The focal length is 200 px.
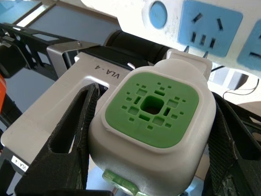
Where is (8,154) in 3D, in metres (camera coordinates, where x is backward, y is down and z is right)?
(-0.335, 0.094, -0.205)

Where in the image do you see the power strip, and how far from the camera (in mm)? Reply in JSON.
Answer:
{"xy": [244, 21], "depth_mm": 123}

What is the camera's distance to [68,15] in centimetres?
150.9

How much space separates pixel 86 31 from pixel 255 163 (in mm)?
1487

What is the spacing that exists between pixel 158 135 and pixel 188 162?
16 mm

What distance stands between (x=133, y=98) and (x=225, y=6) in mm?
84

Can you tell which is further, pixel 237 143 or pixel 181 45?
pixel 181 45

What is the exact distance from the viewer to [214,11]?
0.128m

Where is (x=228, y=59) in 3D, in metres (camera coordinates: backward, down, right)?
(-0.142, -0.027, 0.069)

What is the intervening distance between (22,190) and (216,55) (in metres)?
0.140

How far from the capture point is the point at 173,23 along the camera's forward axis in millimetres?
149

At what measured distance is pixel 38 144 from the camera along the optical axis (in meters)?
0.341

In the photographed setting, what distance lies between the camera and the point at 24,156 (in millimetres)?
328

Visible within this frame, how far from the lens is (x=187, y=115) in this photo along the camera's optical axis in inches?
3.45

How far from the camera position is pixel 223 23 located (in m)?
0.129

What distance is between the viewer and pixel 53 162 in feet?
0.246

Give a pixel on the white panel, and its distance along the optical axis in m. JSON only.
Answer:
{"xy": [100, 77], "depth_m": 0.434}

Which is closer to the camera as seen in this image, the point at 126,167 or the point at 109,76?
the point at 126,167

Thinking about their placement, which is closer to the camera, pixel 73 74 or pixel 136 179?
pixel 136 179
